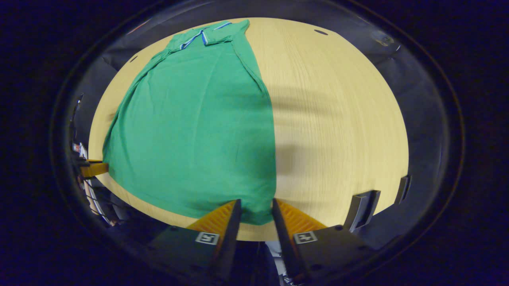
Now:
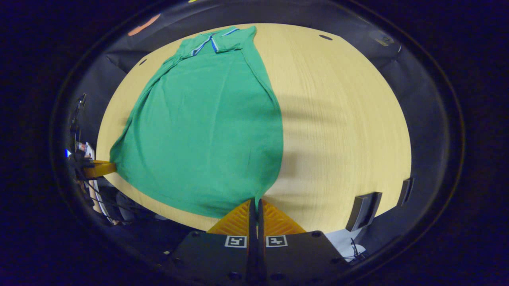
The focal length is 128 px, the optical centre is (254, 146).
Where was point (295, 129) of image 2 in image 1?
[287, 121]
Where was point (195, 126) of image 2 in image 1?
[178, 120]
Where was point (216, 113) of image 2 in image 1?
[201, 105]
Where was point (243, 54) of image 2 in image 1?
[233, 46]
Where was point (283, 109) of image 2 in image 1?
[274, 100]
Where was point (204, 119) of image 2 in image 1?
[189, 112]
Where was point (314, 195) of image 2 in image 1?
[310, 193]
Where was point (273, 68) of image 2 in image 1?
[264, 59]
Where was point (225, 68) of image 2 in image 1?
[213, 59]
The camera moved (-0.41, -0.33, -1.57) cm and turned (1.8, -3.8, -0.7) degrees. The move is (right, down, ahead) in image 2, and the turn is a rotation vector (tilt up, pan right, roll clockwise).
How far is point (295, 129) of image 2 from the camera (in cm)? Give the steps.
In image 1: (287, 121)
Lens distortion: small
Corrected for the turn = (287, 121) rotated by (-1.8, 3.8, 0.7) degrees = (296, 125)
Parallax in y = 125 - 129 = -4 px, too small to triangulate
Depth by eye ~ 15.9 cm
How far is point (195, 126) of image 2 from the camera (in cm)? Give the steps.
In image 1: (178, 120)
Lens distortion: too large to triangulate
Depth by eye ~ 16.6 cm
